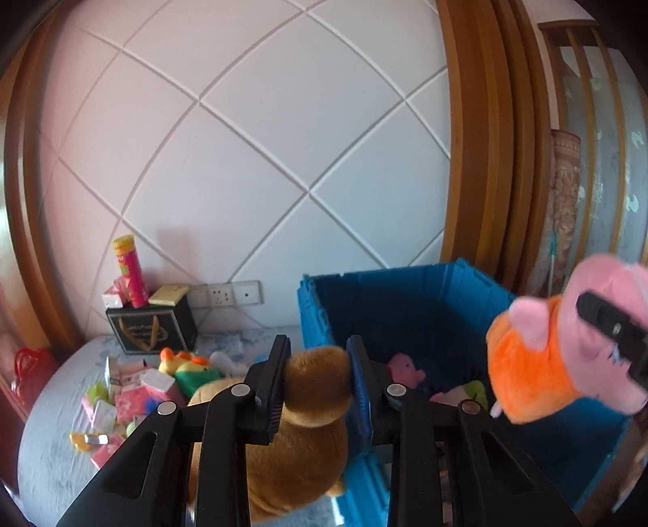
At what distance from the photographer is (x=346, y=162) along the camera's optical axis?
0.651 metres

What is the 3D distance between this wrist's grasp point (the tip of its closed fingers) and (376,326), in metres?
0.470

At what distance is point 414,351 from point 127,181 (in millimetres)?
973

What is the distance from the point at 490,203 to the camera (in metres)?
0.622

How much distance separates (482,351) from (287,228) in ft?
1.979

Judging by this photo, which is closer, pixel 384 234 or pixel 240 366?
pixel 240 366

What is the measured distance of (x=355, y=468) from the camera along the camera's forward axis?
174 millimetres

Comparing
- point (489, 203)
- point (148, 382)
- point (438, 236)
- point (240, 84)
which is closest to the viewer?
point (148, 382)

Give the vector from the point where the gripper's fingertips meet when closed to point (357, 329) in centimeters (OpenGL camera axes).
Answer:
(8.7, -8.7, -43.2)

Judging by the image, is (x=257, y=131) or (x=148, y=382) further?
(x=257, y=131)

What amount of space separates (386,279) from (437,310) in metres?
0.191

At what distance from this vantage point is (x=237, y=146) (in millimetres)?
581

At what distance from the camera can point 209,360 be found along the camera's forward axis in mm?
583

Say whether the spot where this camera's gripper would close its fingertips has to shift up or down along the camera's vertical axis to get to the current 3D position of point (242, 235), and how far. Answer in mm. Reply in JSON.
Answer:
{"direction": "up", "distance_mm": 152}

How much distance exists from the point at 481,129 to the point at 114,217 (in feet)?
3.826

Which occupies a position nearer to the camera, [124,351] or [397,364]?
[397,364]

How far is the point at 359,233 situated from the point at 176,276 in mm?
590

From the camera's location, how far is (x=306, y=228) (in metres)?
0.713

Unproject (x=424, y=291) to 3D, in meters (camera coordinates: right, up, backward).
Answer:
(0.254, -0.035, -0.570)

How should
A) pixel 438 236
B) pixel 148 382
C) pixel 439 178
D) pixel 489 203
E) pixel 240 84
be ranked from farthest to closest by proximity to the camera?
pixel 438 236, pixel 439 178, pixel 489 203, pixel 240 84, pixel 148 382

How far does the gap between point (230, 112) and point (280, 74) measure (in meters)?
0.175

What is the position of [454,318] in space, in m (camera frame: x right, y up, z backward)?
(0.341, -0.106, -0.560)

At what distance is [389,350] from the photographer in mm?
607

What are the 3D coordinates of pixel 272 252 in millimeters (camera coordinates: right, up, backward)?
(-137, 72, -726)

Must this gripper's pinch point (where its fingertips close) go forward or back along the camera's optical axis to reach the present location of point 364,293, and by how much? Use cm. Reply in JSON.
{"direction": "forward", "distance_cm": 40.5}

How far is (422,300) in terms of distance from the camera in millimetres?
578

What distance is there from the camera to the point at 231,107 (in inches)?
20.87
